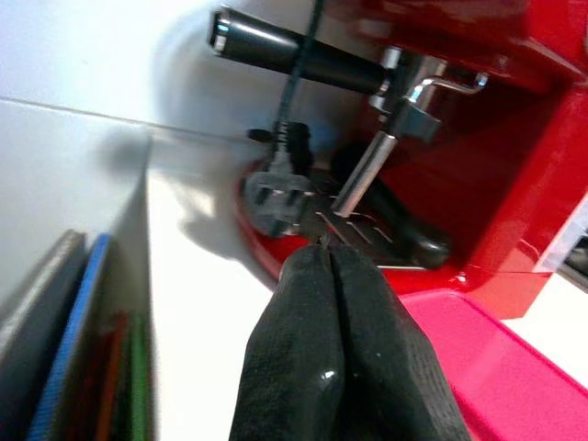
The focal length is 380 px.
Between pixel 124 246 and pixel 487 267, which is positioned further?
pixel 124 246

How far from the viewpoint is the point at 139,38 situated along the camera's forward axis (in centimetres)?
32.9

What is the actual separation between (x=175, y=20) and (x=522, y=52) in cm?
28.3

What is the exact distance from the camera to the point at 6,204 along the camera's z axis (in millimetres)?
358

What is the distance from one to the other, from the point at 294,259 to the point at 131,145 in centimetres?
34.3

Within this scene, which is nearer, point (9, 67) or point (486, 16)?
point (486, 16)

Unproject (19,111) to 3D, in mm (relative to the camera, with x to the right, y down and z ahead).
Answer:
(-243, -97, 325)

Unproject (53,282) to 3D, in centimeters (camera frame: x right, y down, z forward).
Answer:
(-21.1, 5.2, 32.1)

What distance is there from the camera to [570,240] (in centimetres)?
29.6

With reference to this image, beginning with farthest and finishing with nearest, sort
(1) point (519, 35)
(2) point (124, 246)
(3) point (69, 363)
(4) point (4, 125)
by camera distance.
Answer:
(2) point (124, 246)
(4) point (4, 125)
(3) point (69, 363)
(1) point (519, 35)

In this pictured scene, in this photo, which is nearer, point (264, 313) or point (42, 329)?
point (264, 313)

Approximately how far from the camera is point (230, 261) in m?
0.29

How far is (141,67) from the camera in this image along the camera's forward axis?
34.2 cm

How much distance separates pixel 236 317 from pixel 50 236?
27.2 cm

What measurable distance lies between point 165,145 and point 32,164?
0.12 m

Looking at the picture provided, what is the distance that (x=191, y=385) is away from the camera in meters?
0.18

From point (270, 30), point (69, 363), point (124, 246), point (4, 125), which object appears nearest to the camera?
point (270, 30)

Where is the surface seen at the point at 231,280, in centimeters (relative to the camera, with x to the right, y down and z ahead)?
(-4.6, 4.2, 26.7)

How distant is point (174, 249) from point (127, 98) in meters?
0.17

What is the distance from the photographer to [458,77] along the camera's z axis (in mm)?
234

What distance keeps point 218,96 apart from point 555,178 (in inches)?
11.83

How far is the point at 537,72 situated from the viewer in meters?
0.20

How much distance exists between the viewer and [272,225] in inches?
9.87
